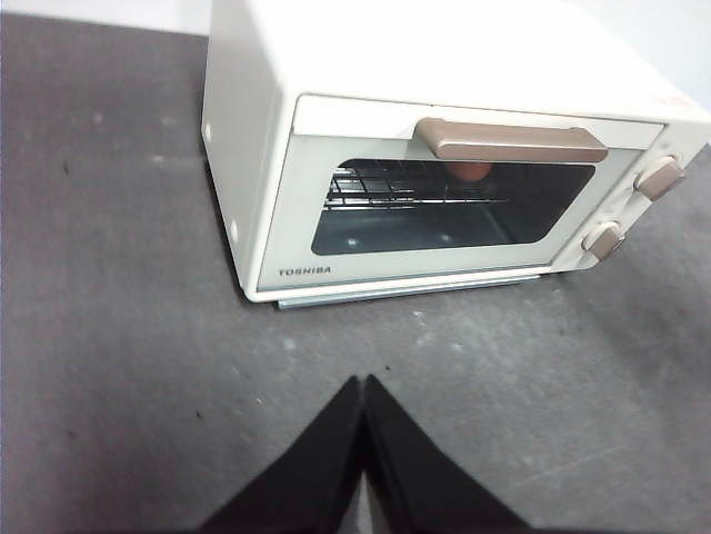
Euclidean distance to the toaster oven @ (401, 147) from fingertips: 8.4 in.
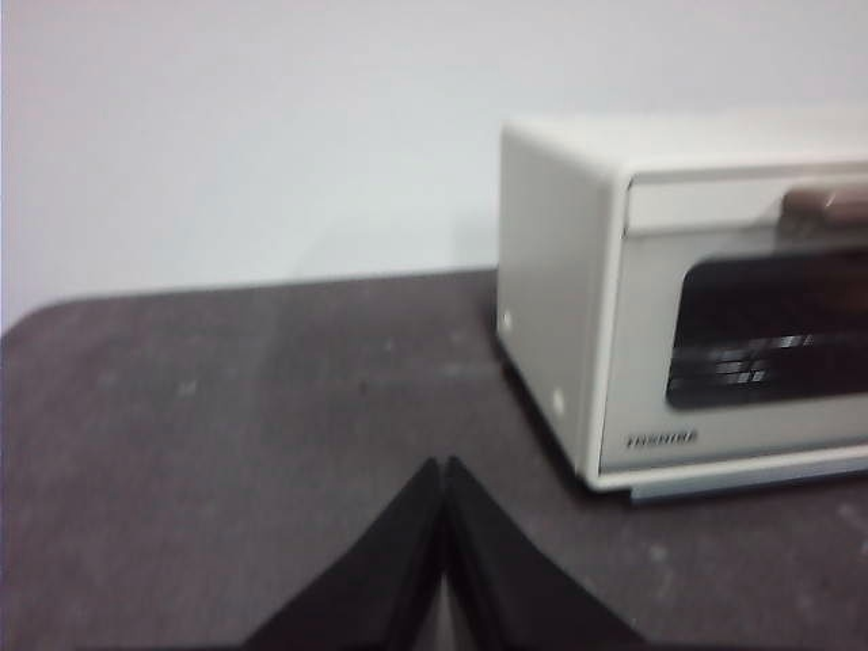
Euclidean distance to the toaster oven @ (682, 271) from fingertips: 8.3 in.
